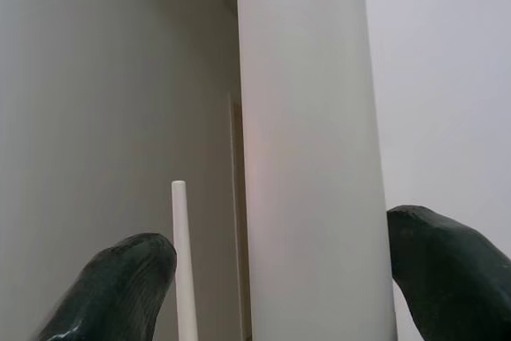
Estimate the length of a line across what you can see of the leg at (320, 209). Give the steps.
Physical size ≈ 3.4 cm
Edges: (248, 213), (385, 206)
Size in pixels = √((385 − 248)² + (213 − 206)²) = 137 px
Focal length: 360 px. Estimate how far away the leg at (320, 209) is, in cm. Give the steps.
Distance = focal length × physical size ÷ size in pixels = 360 × 3.4 ÷ 137 = 8.9 cm
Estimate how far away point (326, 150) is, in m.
0.082
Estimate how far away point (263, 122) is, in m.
0.086
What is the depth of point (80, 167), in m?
0.862
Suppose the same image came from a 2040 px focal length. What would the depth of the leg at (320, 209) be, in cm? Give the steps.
Distance = focal length × physical size ÷ size in pixels = 2040 × 3.4 ÷ 137 = 50.6 cm
